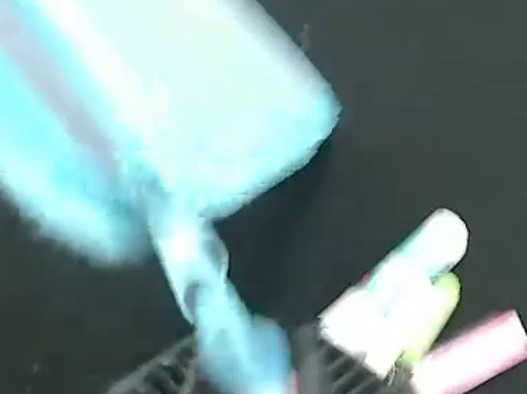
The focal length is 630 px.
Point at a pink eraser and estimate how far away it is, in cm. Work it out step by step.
Position in the image: (492, 345)
Edges: (457, 337), (481, 382)
Size in the image = √((481 - 457)² + (382 - 337)²) = 51 px
Actual size ≈ 2.4 cm
Depth = focal length · actual size / size in the image = 630 · 2.4 / 51 = 29.6 cm
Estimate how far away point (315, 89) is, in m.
0.306
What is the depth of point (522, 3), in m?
0.342
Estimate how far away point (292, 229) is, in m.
0.290
